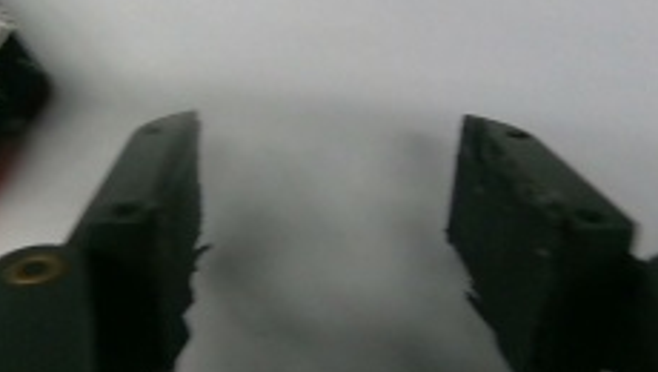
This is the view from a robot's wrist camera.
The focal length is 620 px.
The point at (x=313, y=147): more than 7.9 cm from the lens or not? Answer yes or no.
yes
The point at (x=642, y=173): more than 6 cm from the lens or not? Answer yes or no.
yes
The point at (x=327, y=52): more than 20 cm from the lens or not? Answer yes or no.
no
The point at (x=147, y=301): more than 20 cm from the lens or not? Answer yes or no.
no
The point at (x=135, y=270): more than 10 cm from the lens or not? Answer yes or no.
no
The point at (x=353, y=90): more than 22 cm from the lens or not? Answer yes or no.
no
